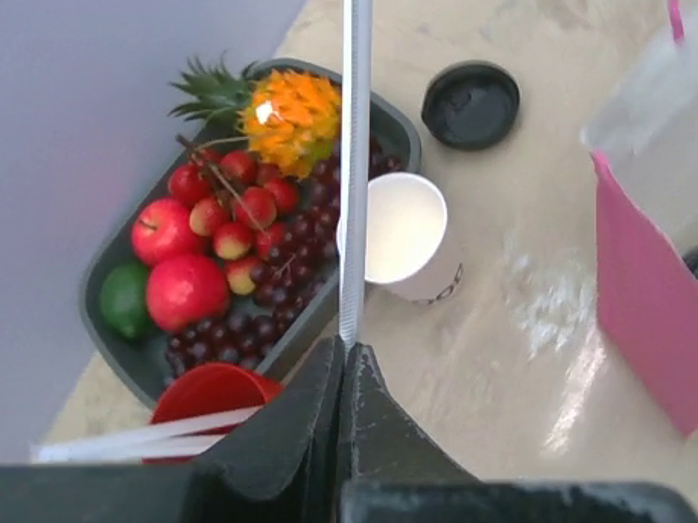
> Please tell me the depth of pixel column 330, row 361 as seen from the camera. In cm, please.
Its depth is about 12.9 cm.
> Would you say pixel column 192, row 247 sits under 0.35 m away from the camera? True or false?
False
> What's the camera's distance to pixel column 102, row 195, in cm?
Around 61.9 cm.
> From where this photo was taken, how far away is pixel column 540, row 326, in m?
0.482 m or so.
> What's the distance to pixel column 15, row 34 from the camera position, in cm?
About 51.0 cm.
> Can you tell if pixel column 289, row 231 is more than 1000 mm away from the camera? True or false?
False
